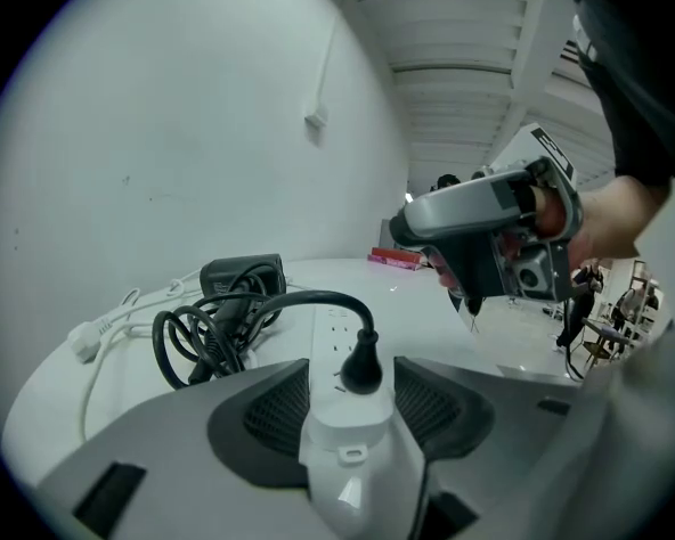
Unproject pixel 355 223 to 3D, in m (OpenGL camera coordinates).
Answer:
(0.107, 0.285, -1.034)

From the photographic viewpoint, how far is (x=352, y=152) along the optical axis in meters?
0.838

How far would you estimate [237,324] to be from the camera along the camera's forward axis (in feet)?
0.449

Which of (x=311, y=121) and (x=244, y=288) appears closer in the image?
(x=244, y=288)

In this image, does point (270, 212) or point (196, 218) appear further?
point (270, 212)

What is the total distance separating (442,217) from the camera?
0.285 feet

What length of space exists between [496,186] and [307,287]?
13.45 inches

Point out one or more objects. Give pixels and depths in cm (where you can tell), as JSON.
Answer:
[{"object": "white plastic power strip", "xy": [344, 448]}, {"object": "black plug", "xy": [364, 363], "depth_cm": 8.7}]

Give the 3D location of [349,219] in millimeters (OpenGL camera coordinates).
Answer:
(67, 291, -961)

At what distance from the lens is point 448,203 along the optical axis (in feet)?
0.279

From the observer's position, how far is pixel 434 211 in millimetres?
89

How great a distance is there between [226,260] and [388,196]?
1569mm

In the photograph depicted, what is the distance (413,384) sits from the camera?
0.233 ft

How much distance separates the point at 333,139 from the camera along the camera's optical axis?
683 mm

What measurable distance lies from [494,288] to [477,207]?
0.088 m

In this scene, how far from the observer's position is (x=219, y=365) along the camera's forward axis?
0.094 meters

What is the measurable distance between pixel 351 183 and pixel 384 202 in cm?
64.9
